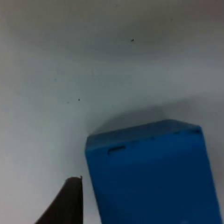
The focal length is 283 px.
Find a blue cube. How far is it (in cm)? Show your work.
Pixel: (153, 175)
Opposite edges: (94, 191), (210, 168)
Size in the image = √((210 − 94)² + (191 − 168)²) = 118 px
Physical size ≈ 4.9 cm
Depth = focal length × physical size / size in the image = 283 × 4.9 / 118 = 11.8 cm
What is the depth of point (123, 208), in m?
0.119
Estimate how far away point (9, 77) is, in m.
0.164
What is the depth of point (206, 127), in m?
0.167
